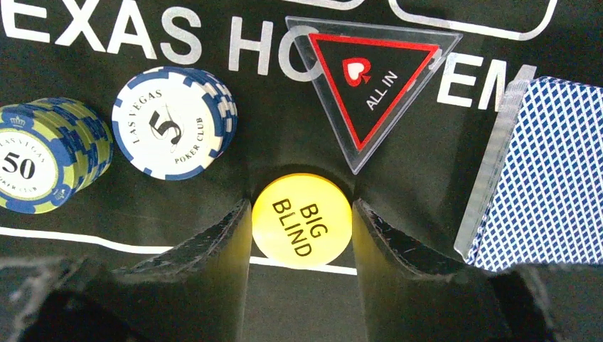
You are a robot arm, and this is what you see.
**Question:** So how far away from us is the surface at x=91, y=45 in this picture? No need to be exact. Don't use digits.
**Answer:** Thirteen centimetres.

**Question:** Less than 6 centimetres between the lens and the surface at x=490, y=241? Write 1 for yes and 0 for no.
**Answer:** 0

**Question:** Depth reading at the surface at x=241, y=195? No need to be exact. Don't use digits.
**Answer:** Fifteen centimetres.

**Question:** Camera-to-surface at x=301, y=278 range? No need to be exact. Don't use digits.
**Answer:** Sixteen centimetres.

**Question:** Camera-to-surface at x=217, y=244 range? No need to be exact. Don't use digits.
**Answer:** Nine centimetres.

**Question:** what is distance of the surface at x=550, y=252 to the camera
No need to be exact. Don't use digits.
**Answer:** Fourteen centimetres.

